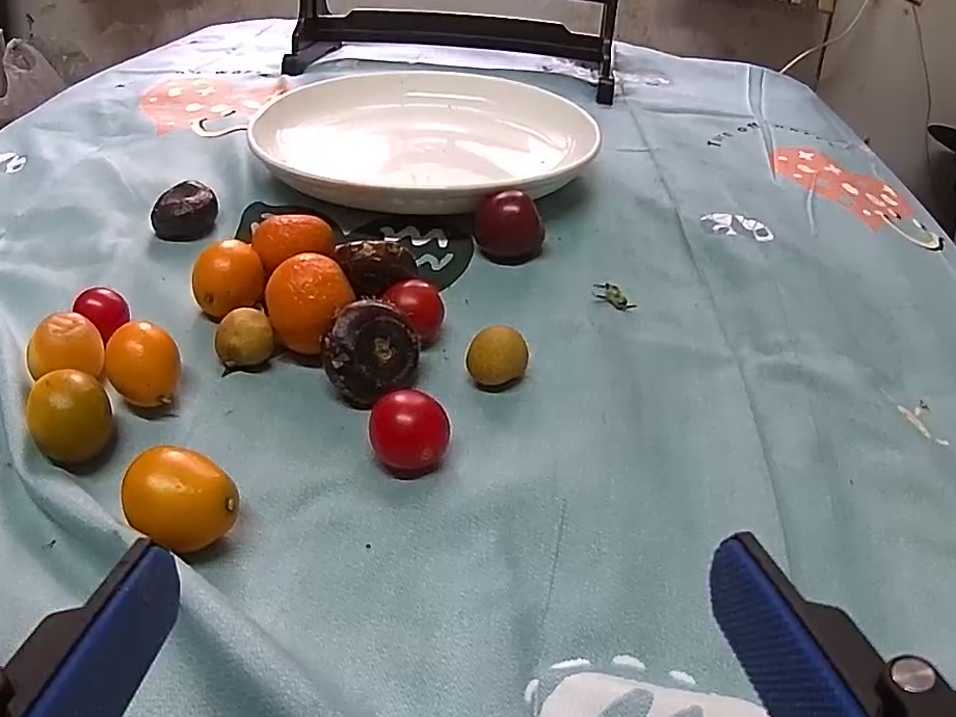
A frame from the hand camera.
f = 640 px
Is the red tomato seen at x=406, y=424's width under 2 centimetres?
no
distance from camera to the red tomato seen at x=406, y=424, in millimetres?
I'd say 233 millimetres.
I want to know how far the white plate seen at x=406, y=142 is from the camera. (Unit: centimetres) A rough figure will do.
It's 47 centimetres away.
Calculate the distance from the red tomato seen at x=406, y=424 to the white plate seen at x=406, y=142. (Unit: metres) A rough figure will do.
I'd say 0.31 metres.
